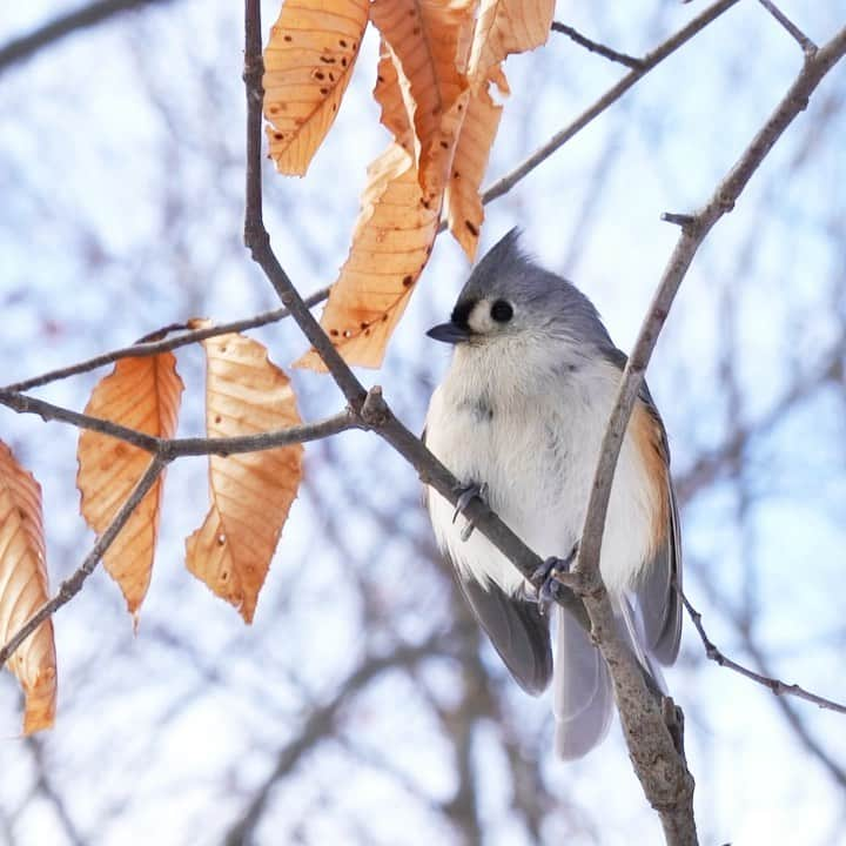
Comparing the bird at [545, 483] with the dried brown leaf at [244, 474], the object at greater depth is the bird.
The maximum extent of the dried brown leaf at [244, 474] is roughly 6.2 cm.
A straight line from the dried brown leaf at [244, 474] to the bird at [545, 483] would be 11.3 cm long.
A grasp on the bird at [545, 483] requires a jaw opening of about 6.8 cm.
